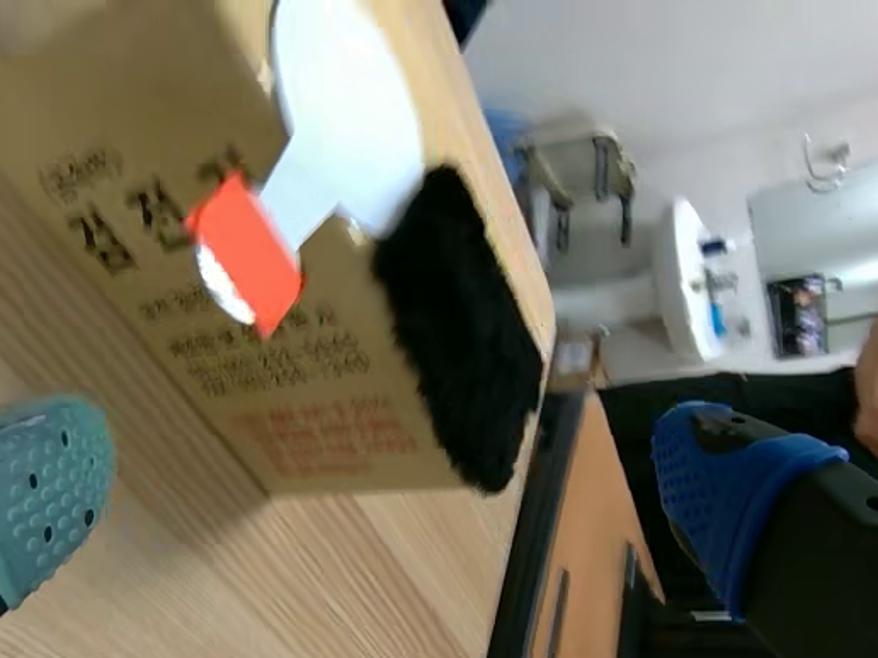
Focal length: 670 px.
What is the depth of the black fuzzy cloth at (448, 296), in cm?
22.7
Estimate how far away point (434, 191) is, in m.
0.212
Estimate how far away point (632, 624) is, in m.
0.782
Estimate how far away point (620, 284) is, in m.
2.348
